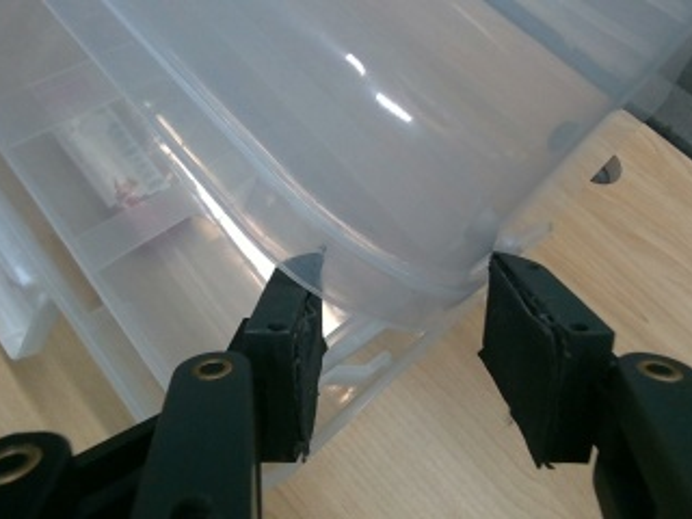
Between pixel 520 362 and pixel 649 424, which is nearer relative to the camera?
pixel 649 424

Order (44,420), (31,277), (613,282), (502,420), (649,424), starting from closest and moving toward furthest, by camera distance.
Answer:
1. (649,424)
2. (31,277)
3. (44,420)
4. (502,420)
5. (613,282)

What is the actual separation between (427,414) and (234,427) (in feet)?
0.826

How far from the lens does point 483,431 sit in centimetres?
29.0

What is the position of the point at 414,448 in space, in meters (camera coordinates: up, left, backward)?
(-0.114, -0.041, -0.280)

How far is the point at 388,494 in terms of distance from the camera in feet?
0.877

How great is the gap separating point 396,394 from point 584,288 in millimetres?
170

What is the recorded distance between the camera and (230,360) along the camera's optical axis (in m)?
0.073

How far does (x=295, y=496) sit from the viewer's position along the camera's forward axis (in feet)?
0.858

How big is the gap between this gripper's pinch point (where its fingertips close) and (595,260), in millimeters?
307

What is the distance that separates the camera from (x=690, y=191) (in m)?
0.405

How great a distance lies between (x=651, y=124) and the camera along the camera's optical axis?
1226 mm

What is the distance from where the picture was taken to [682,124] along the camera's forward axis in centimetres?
123.3

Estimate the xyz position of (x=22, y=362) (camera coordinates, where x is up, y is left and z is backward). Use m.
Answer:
(-0.059, 0.186, -0.275)

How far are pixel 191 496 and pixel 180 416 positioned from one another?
0.014 metres

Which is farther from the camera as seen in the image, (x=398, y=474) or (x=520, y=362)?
(x=398, y=474)

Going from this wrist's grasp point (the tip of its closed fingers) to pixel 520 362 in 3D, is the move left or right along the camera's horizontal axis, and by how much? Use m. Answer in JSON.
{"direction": "right", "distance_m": 0.019}

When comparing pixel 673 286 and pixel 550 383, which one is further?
pixel 673 286

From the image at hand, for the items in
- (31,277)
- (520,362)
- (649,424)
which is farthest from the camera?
(31,277)

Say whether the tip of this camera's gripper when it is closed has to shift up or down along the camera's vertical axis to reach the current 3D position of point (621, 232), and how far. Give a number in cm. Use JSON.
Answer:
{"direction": "up", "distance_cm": 3.1}

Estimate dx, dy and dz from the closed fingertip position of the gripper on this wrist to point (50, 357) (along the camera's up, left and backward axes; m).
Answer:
(-0.049, 0.185, -0.167)

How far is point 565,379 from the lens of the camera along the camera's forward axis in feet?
0.238

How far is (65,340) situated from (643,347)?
1.265 ft

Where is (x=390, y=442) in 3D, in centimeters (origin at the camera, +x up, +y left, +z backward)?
(-11.0, -2.7, -28.0)

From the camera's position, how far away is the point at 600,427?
73mm

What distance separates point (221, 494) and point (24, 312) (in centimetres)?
21.7

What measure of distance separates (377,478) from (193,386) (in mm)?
234
